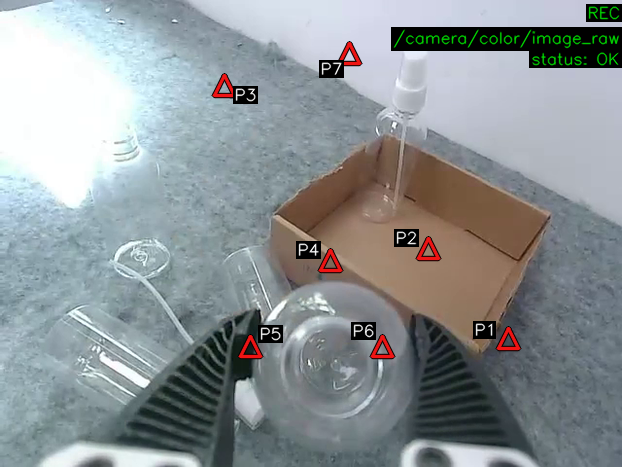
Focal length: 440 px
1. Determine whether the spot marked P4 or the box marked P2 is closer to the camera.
The spot marked P4.
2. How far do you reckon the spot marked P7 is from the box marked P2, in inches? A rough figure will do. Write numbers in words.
Eleven inches.
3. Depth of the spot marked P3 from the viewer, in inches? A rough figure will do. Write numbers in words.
Twenty inches.
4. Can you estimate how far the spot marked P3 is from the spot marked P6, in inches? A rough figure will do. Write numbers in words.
Eighteen inches.
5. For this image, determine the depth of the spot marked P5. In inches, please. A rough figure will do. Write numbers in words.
Five inches.
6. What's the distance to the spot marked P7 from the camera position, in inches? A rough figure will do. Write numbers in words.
Twenty-one inches.
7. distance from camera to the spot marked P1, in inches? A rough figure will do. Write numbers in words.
Thirteen inches.
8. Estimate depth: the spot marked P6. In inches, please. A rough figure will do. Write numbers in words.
Five inches.
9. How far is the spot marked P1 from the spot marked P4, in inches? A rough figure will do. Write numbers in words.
Six inches.
